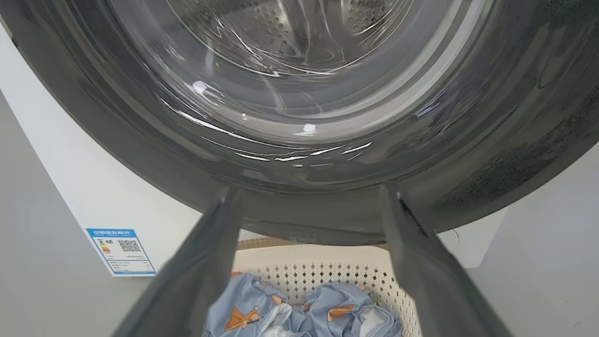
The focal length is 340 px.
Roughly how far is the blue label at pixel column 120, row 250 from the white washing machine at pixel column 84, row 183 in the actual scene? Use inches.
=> 5.3 inches.
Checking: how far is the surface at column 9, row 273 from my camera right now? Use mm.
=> 604 millimeters.
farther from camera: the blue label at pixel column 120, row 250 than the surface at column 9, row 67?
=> Yep.
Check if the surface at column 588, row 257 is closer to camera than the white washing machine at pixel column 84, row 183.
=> Nope.
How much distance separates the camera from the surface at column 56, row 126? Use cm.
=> 38.2 centimeters.
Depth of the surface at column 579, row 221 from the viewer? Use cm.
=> 63.8 centimeters.
